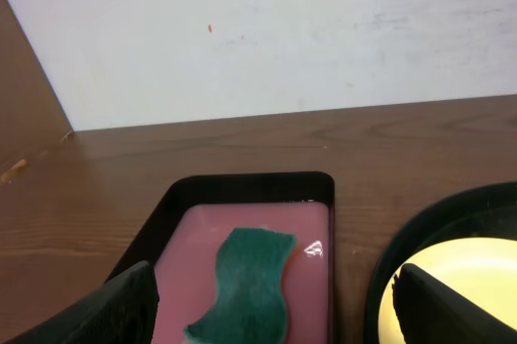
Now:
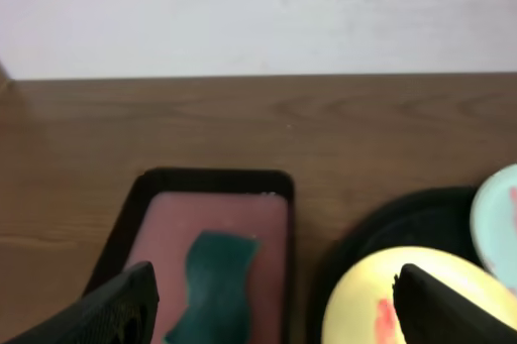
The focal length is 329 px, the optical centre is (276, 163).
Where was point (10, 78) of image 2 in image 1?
[72, 129]
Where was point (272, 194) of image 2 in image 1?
[310, 201]
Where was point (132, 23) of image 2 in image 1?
[181, 70]
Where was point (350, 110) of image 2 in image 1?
[391, 131]
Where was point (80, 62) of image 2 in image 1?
[133, 109]
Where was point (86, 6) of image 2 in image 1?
[143, 57]
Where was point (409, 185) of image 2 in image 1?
[466, 189]
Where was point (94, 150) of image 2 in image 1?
[136, 177]
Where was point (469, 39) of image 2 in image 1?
[508, 59]
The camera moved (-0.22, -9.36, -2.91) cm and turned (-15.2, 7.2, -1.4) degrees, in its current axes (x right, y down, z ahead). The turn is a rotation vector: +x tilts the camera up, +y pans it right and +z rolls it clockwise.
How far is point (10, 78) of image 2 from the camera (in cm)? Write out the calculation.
Match in image 1: (72, 129)
Lens distortion: small
With the camera's turn undone = (72, 129) rotated by (15.2, -7.2, 1.4) degrees = (-7, 21)
Parallax in y = 21 - 78 = -57 px
Pixels from centre = 21 - 163 = -142 px
Depth = (focal length * move down - pixels from centre * move ahead) / parallax = (329 * (-9.36) - (-142) * (-2.91)) / (-57) = (-3079.44 - 413.22) / (-57) = -3492.66 / (-57) = 61.3 cm
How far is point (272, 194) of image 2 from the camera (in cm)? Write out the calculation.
Match in image 1: (310, 201)
Lens distortion: small
With the camera's turn undone = (310, 201) rotated by (15.2, -7.2, 1.4) degrees = (268, 113)
Parallax in y = 113 - 194 = -81 px
Pixels from centre = 113 - 163 = -50 px
Depth = (focal length * move down - pixels from centre * move ahead) / parallax = (329 * (-9.36) - (-50) * (-2.91)) / (-81) = (-3079.44 - 145.5) / (-81) = -3224.94 / (-81) = 39.8 cm
